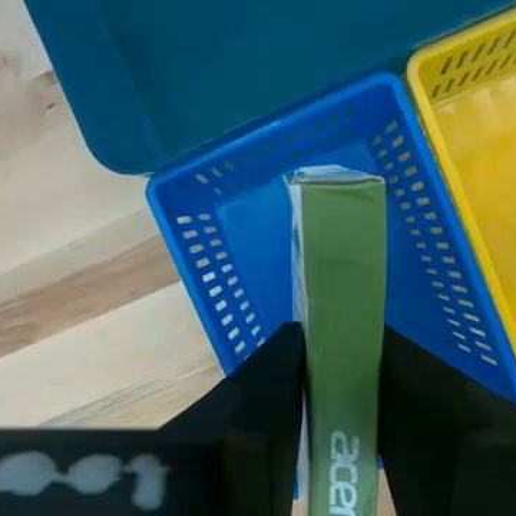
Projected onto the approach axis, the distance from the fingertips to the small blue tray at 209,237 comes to 124 mm.
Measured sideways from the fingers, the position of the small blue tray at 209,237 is 53 mm left.
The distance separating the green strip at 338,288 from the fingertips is 32 mm.
